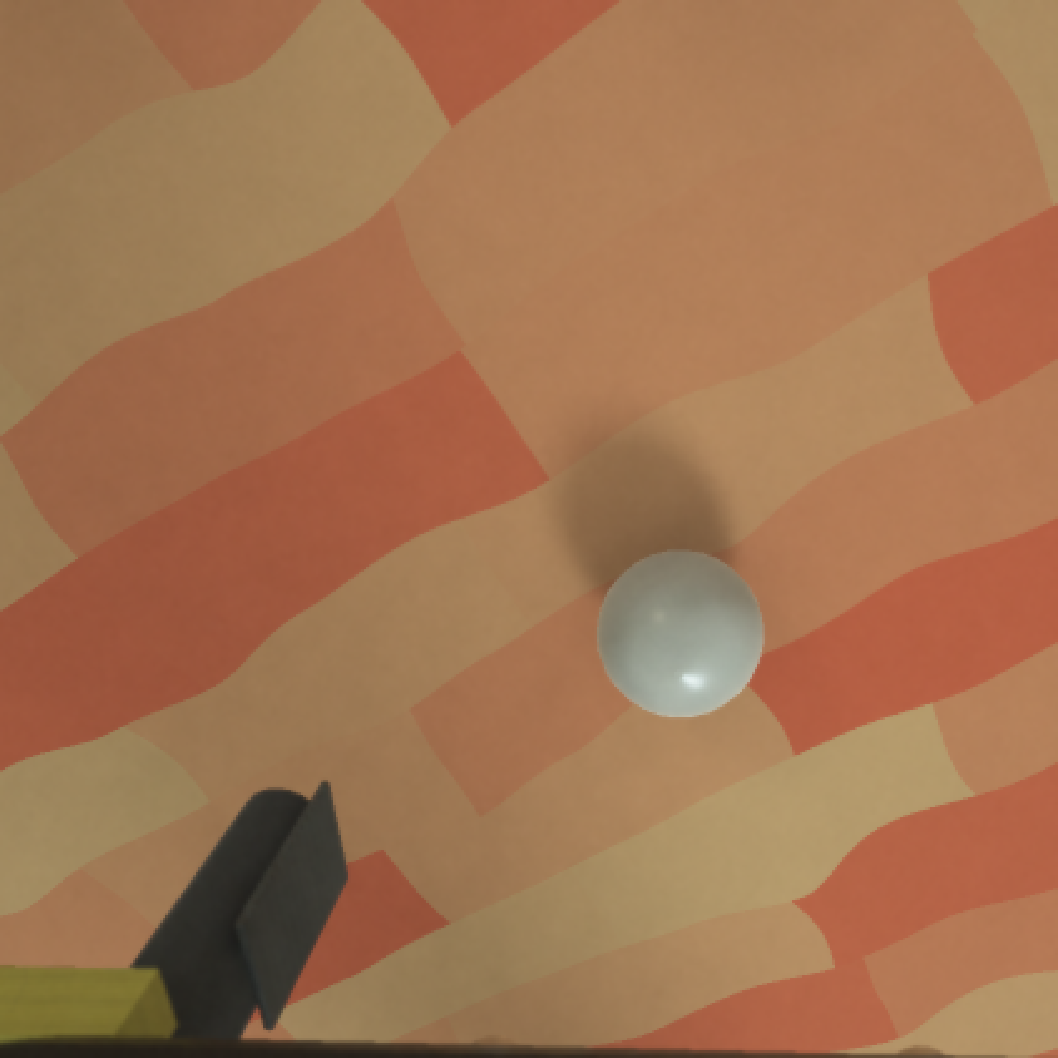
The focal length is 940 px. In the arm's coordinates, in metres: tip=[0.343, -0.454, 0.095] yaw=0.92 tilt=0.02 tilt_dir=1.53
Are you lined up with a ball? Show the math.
Ball: pixel (680, 633)
Spot straight below the gripper: (703, 580)
Error right in the picture ≈ -0.005 m
Error up in the picture ≈ -0.009 m
Picture right, in the arm's axes = (cos(yaw), sin(yaw)) = (cos(0.92), sin(0.92)) = (0.606, 0.796)
Picture up, in the arm's axes = (-sin(yaw), cos(yaw)) = (-0.796, 0.606)
Move = error right × picture right + error up × picture up = -0.005 × (0.606, 0.796) + (-0.009) × (-0.796, 0.606) = (0.004, -0.009) m
Target = tip + move = (0.343, -0.454) + (0.004, -0.009) = (0.347, -0.463) m
Distance to move = √(0.004² + (-0.009)²) = 0.010 m
Lined up (within 0.02 m)? 0.010 < 0.02, so yes
